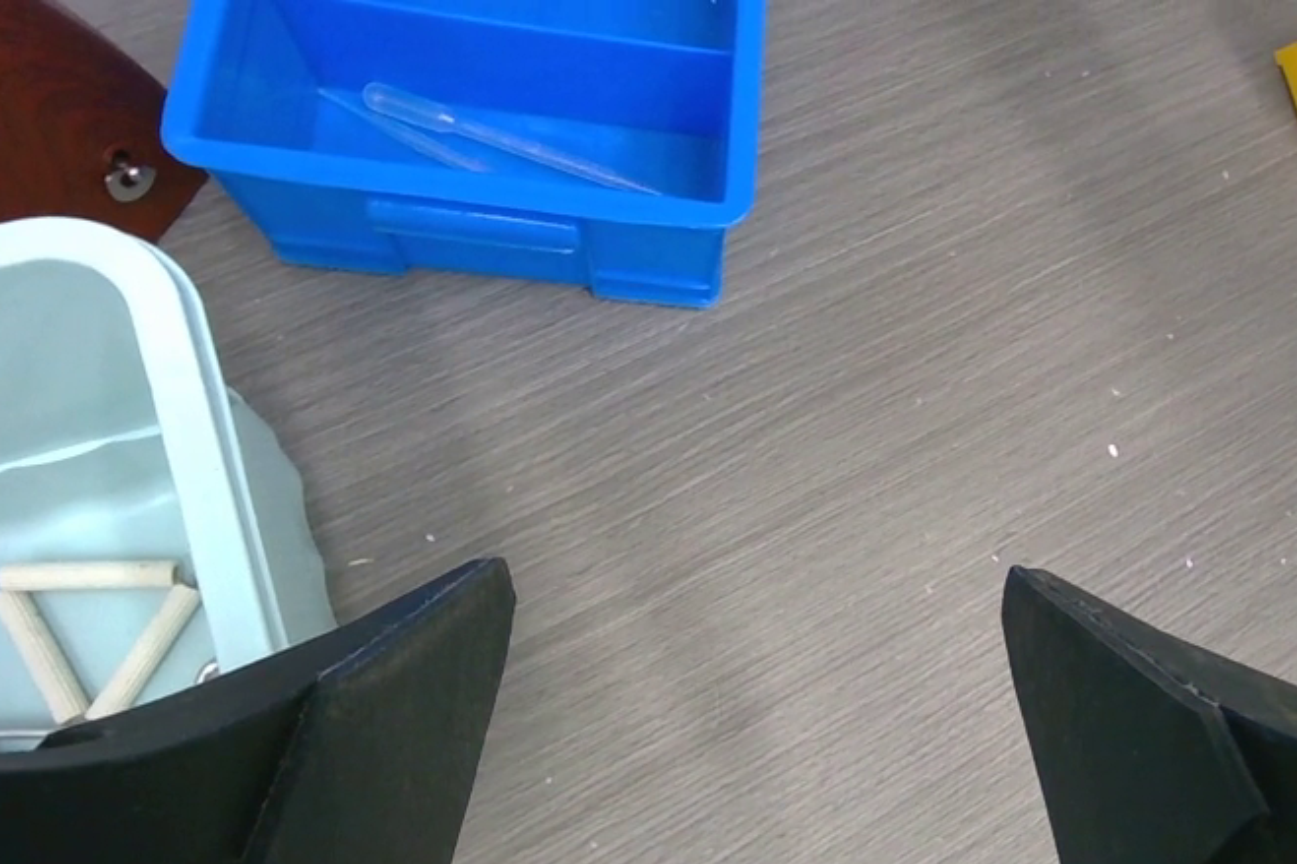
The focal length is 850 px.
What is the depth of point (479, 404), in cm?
36.0
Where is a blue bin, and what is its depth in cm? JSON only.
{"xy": [615, 79], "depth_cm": 36.1}
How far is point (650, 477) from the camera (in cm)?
36.4
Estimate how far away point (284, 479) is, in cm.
30.7
